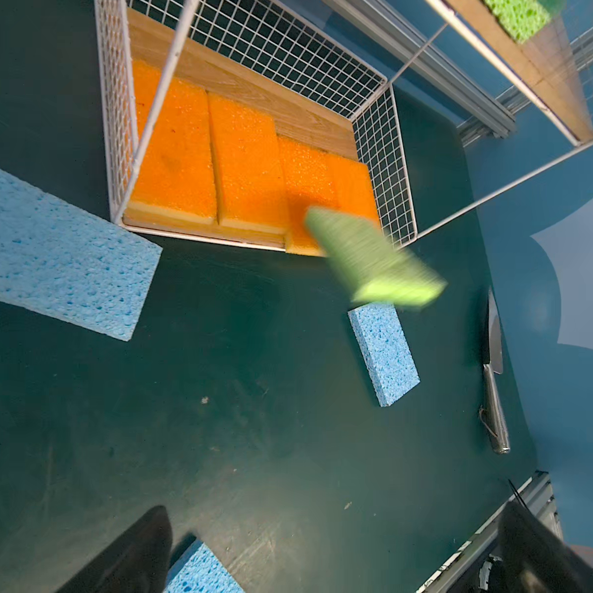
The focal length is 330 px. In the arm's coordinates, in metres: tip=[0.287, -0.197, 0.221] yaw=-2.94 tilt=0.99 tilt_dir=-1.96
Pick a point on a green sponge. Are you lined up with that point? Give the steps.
Green sponge: pixel (517, 23)
Going straight down, the gripper lands at: (155, 456)
Gap right in the picture ≈ 0.068 m
Gap up in the picture ≈ 0.187 m
Picture right, in the arm's axes = (cos(yaw), sin(yaw)) = (cos(-2.94), sin(-2.94)) = (-0.980, -0.200)
Picture up, in the arm's axes = (-sin(yaw), cos(yaw)) = (0.200, -0.980)
Move = gap right · picture right + gap up · picture up = 0.068 · (-0.980, -0.200) + 0.187 · (0.200, -0.980) = (-0.029, -0.197) m
Target = tip + move = (0.287, -0.197) + (-0.029, -0.197) = (0.258, -0.394) m
Distance to move = √((-0.029)² + (-0.197)²) = 0.199 m
Lined up (within 0.02 m)? 0.199 ≥ 0.02, so no
